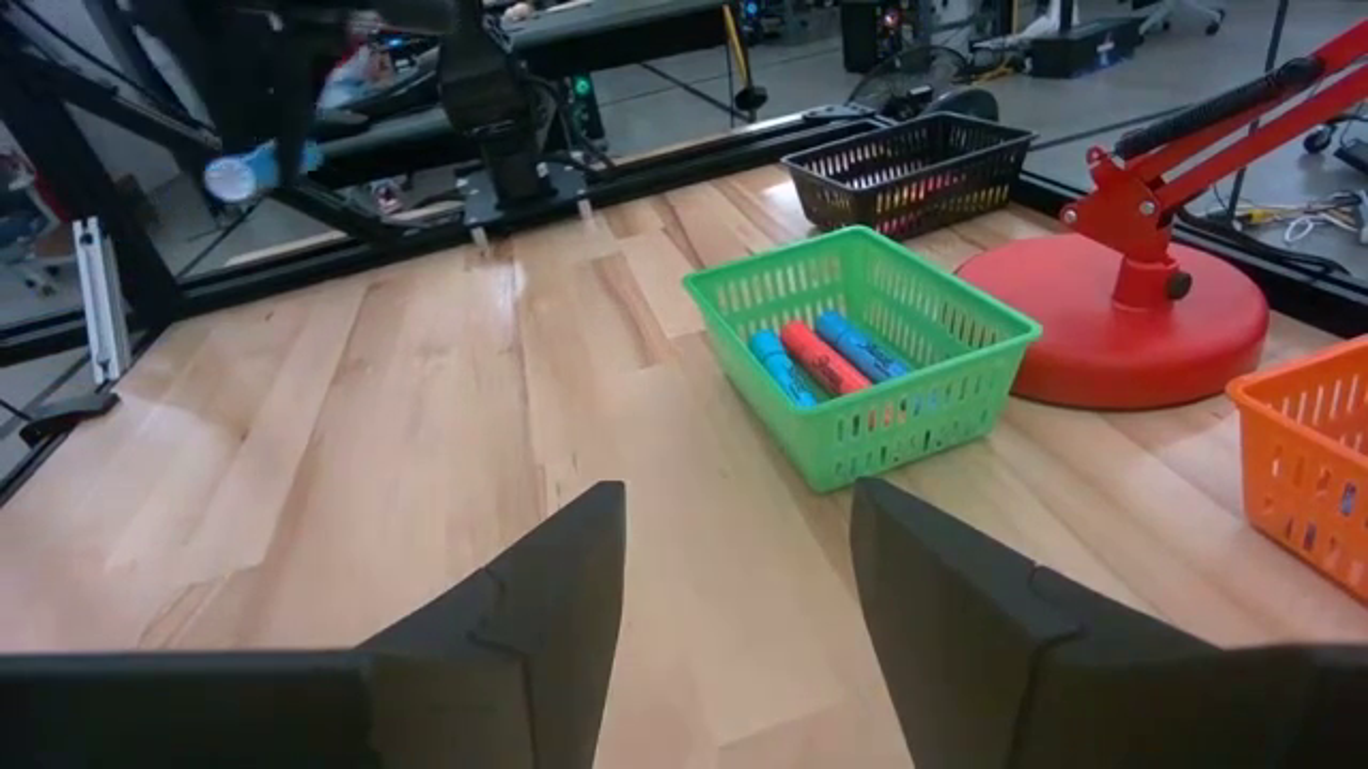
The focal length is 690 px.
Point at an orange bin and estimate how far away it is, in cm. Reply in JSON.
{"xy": [1304, 398], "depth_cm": 24.1}
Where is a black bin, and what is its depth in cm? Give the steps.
Position in the image: (905, 180)
Edges: (805, 208), (1029, 144)
Apparent size = sqrt((1029 - 805)**2 + (208 - 144)**2) = 233 px
Real size ~ 16.6 cm
Distance = focal length * real size / apparent size = 690 * 16.6 / 233 = 49.2 cm
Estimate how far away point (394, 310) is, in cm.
58.6
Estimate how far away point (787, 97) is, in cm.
500.0
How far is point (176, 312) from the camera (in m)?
0.671
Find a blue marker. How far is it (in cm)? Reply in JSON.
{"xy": [843, 340], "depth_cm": 37.4}
